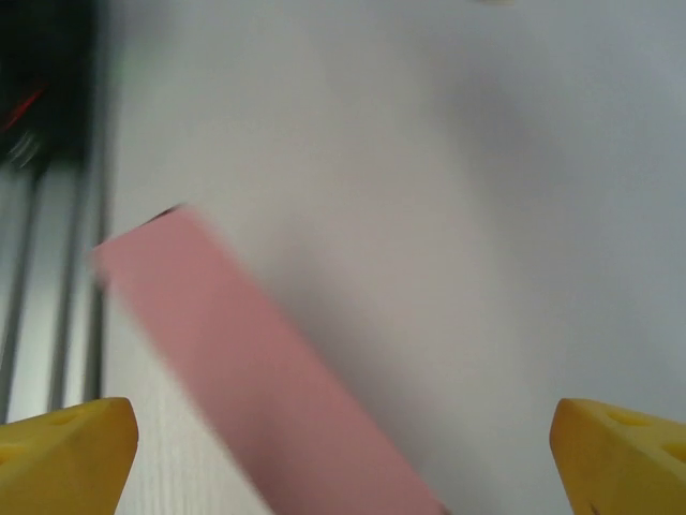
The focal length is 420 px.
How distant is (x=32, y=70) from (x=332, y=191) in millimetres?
236

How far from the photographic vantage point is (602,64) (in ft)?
1.134

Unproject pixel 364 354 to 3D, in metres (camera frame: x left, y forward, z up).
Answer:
(-0.011, 0.239, -0.056)

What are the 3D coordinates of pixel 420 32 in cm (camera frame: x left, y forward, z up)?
(-6.6, 36.1, 19.5)

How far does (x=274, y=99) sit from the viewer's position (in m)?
0.322

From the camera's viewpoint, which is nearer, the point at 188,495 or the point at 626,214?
the point at 188,495

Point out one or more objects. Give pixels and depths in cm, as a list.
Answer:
- paper box (256, 364): 13.7 cm

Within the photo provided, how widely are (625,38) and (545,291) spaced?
0.863 ft

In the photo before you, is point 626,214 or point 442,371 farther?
point 626,214

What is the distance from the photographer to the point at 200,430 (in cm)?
22.2

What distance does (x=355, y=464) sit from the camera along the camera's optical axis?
125 mm

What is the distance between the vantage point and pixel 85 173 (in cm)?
29.2

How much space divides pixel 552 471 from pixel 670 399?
8.2 cm

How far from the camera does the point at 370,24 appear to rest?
14.39 inches

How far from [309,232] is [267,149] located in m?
0.075

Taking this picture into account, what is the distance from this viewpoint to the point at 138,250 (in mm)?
154

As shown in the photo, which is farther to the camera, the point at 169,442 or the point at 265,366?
the point at 169,442

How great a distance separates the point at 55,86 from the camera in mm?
313
